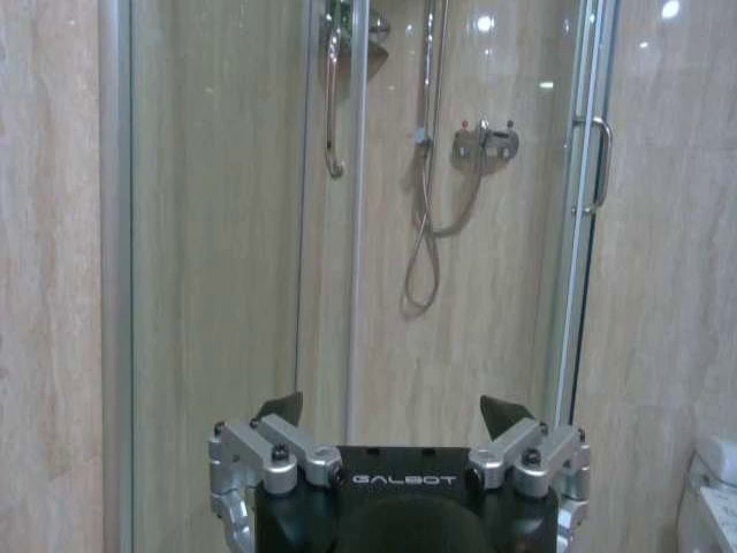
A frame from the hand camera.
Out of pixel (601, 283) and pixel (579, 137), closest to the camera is pixel (579, 137).
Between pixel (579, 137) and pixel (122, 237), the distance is 939 millimetres.
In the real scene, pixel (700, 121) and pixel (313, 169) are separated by 1176 millimetres, point to point.
